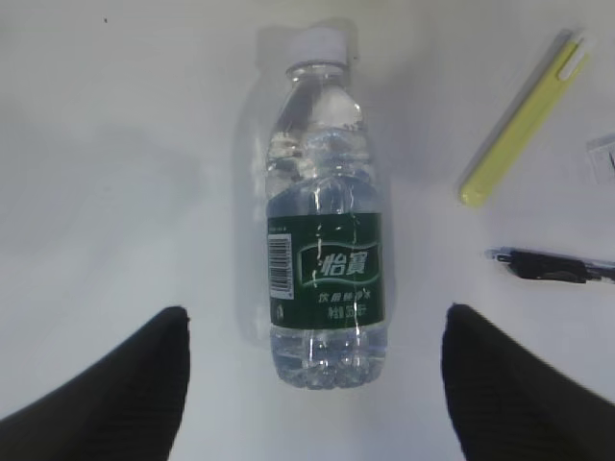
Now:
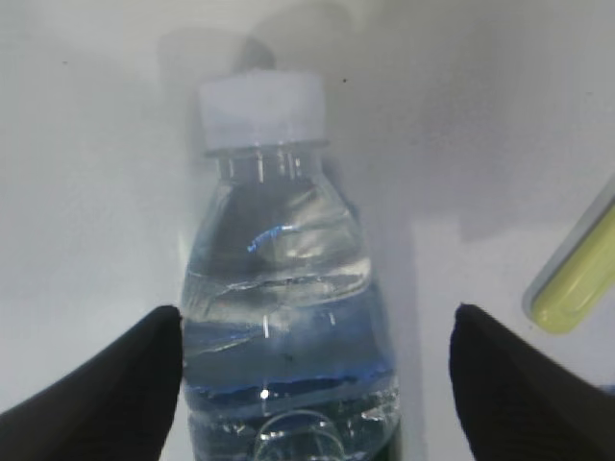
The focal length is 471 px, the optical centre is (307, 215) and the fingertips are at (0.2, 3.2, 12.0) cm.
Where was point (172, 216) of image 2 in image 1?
[260, 114]
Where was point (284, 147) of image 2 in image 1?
[325, 68]
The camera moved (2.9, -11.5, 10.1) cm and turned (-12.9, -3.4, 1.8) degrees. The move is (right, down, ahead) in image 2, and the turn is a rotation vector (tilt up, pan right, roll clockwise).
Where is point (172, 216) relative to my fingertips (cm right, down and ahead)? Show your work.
Match in image 1: (260, 114)
Lens distortion: small
Without the rotation = (260, 114) rotated by (12.9, 3.4, -1.8) degrees = (281, -3)
Disparity in y = -3 - 216 = -219 px
Pixels from centre = -3 - 215 = -218 px
Depth = (focal length · move down - pixels from centre · move ahead) / disparity = (471 · (-11.5) - (-218) · 10.1) / (-219) = (-5416.5 - (-2201.8)) / (-219) = -3214.7 / (-219) = 14.7 cm
Right of the camera = (x - centre x) · depth / focal length = (172 - 307) · 14.7 / 471 = -4.2 cm
Down from the camera = (y - centre y) · depth / focal length = (216 - 215) · 14.7 / 471 = 0.0 cm
From the fingertips = (right, down, depth) - fingertips = (-4.2, 0.0, 14.7) - (0.2, 3.2, 12.0) = (-4.4, -3.2, 2.7) cm
Would closing now pinch that exact spot? no
